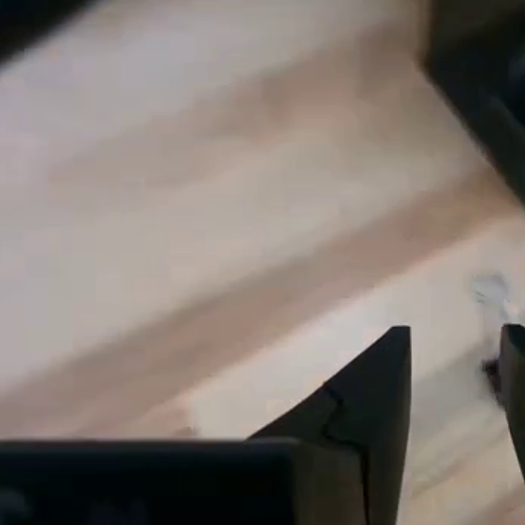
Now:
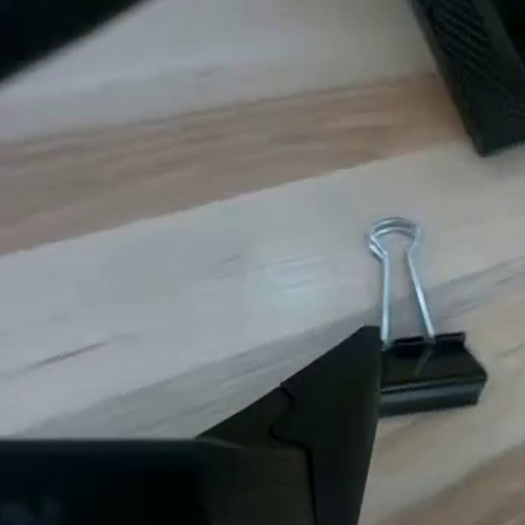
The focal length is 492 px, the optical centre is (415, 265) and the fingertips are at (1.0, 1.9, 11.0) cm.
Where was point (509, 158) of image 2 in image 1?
out of view
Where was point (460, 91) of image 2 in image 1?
[509, 177]
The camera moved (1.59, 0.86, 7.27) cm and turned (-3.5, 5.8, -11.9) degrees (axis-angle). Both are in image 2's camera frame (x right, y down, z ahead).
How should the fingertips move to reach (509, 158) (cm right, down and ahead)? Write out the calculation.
Same point in image 1: out of view, so can't triangulate
Depth ≈ 16.7 cm
Right of the camera = (x − centre x) × depth ÷ focal length = (509 − 415) × 16.7 ÷ 492 = 3.2 cm
Down from the camera = (y − centre y) × depth ÷ focal length = (158 − 265) × 16.7 ÷ 492 = -3.6 cm
Offset = (right, down, depth) − fingertips = (3.2, -3.6, 16.7) − (1.0, 1.9, 11.0) = (2.2, -5.5, 5.7) cm
Would the fingertips close on that exact spot? no
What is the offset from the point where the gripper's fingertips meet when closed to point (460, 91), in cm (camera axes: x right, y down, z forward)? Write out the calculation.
Same point in image 1: (509, 177)
Lens distortion: small
Without the rotation = (509, 177) rotated by (3.5, -5.8, 11.9) degrees = (478, 164)
Parallax in y = 164 − 91 = 73 px
Pixels from centre = 164 − 265 = -101 px
Depth = (focal length × move down − pixels from centre × move ahead) ÷ parallax = (492 × 0.86 − (-101) × 7.27) ÷ 73 = (423.12 − (-734.27)) ÷ 73 = 1157.39 ÷ 73 = 15.9 cm
Right of the camera = (x − centre x) × depth ÷ focal length = (460 − 415) × 15.9 ÷ 492 = 1.5 cm
Down from the camera = (y − centre y) × depth ÷ focal length = (91 − 265) × 15.9 ÷ 492 = -5.6 cm
Offset = (right, down, depth) − fingertips = (1.5, -5.6, 15.9) − (1.0, 1.9, 11.0) = (0.5, -7.5, 4.9) cm
Would the fingertips close on that exact spot? no
